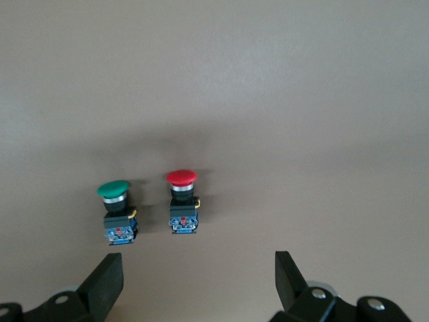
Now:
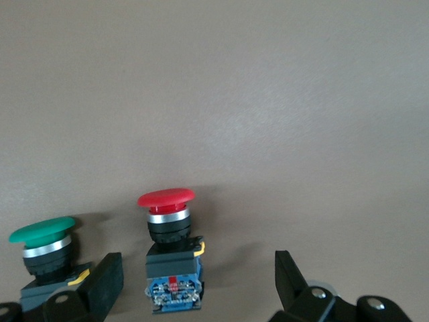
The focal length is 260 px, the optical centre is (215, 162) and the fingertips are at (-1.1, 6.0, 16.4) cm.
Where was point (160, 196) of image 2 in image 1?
[178, 177]
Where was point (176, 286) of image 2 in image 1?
[185, 221]
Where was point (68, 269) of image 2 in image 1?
[126, 209]
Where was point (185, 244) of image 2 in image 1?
[190, 201]
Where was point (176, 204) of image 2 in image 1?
[187, 182]
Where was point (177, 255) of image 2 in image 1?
[186, 207]
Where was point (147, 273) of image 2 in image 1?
[170, 214]
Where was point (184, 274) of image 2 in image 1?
[189, 216]
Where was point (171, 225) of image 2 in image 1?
[184, 192]
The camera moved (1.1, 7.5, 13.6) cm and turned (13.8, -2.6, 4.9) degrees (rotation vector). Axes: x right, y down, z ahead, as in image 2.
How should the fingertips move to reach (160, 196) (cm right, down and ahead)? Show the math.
Match in image 1: (178, 177)
Lens distortion: small
Without the rotation = (178, 177) rotated by (-13.8, 2.6, -4.9) degrees = (193, 244)
Disparity in y = 244 - 196 = 48 px
Pixels from centre = 244 - 162 = 82 px
Depth = (focal length × move down - pixels from centre × move ahead) / disparity = (260 × 7.5 - 82 × 13.6) / 48 = (1950 - 1115.2) / 48 = 834.8 / 48 = 17.4 cm
Right of the camera = (x - centre x) × depth / focal length = (160 - 215) × 17.4 / 260 = -3.7 cm
Down from the camera = (y - centre y) × depth / focal length = (196 - 162) × 17.4 / 260 = 2.3 cm
From the fingertips = (right, down, depth) - fingertips = (-3.7, 2.3, 17.4) - (-1.1, 6.0, 16.4) = (-2.6, -3.7, 1.0) cm
Would closing now pinch that exact spot? no
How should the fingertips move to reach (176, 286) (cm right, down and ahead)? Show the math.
Match in image 1: (185, 221)
Lens distortion: small
Without the rotation = (185, 221) rotated by (-13.8, 2.6, -4.9) degrees = (203, 294)
Disparity in x = 203 - 176 = 27 px
Pixels from centre = 203 - 215 = -12 px
Depth = (focal length × move right - pixels from centre × move ahead) / disparity = (260 × 1.1 - (-12) × 13.6) / 27 = (286 - (-163.2)) / 27 = 449.2 / 27 = 16.6 cm
Right of the camera = (x - centre x) × depth / focal length = (176 - 215) × 16.6 / 260 = -2.5 cm
Down from the camera = (y - centre y) × depth / focal length = (286 - 162) × 16.6 / 260 = 7.9 cm
From the fingertips = (right, down, depth) - fingertips = (-2.5, 7.9, 16.6) - (-1.1, 6.0, 16.4) = (-1.4, 1.9, 0.2) cm
Would closing now pinch that exact spot? no
